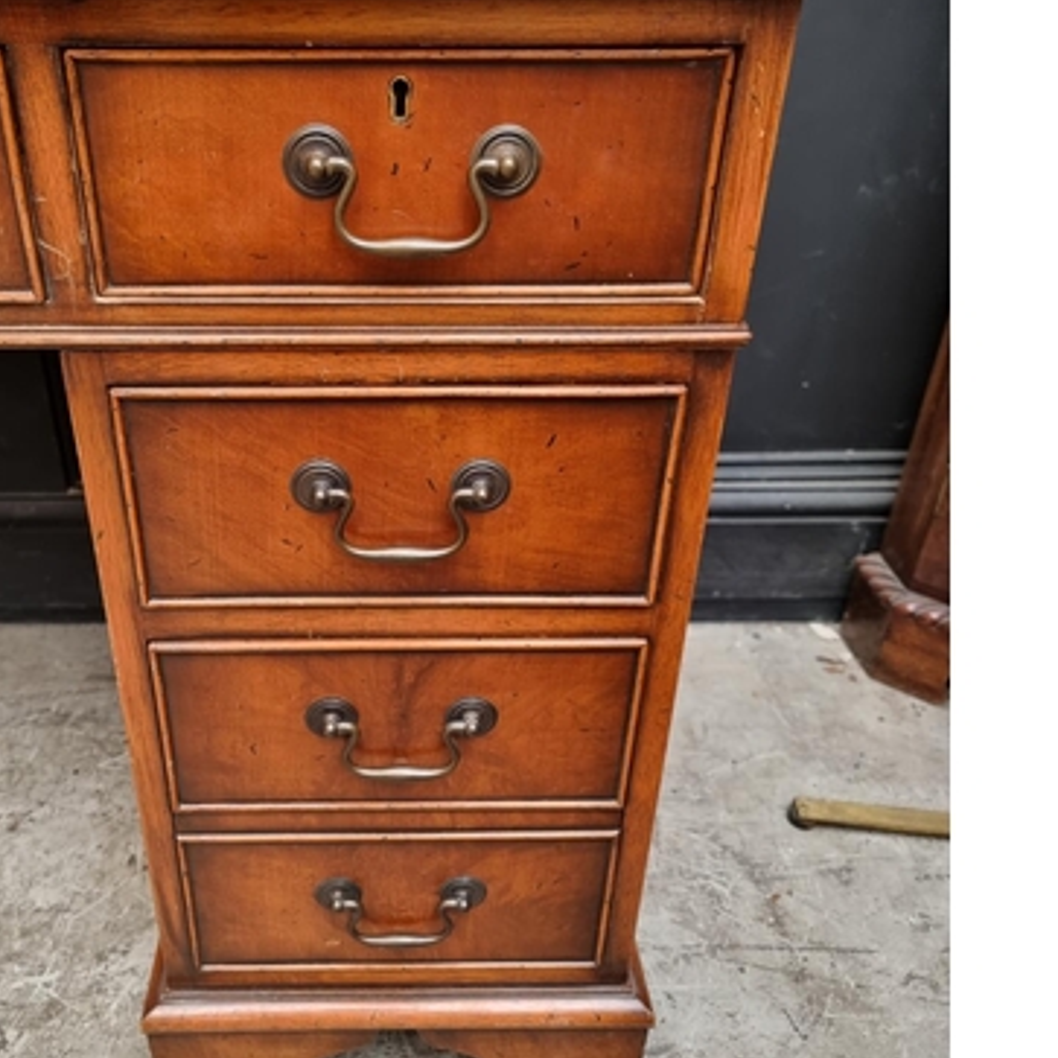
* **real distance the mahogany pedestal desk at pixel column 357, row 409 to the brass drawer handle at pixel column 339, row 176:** 13.6 cm
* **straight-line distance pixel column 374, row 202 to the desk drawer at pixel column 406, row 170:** 2.3 cm
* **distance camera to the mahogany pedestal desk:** 82.1 cm
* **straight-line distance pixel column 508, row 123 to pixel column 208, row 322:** 18.8 cm
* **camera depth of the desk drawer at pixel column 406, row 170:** 75.3 cm
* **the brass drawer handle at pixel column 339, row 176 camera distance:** 74.7 cm
